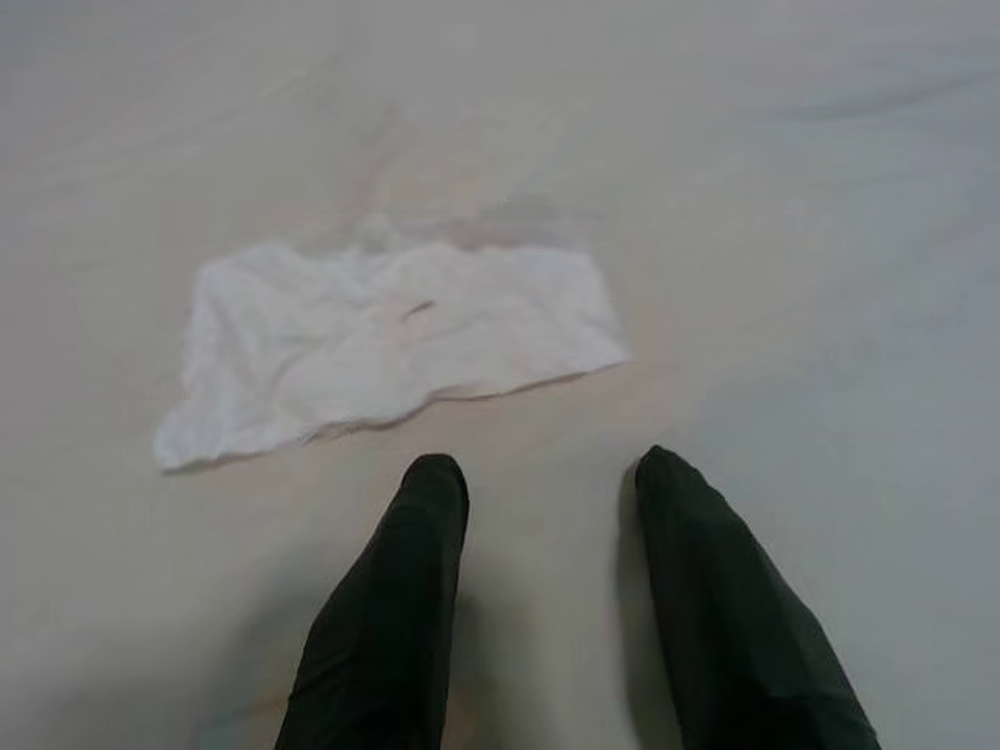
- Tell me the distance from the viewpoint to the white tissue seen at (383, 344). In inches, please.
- Approximately 4.7in.
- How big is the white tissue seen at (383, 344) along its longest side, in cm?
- Approximately 8.2cm.
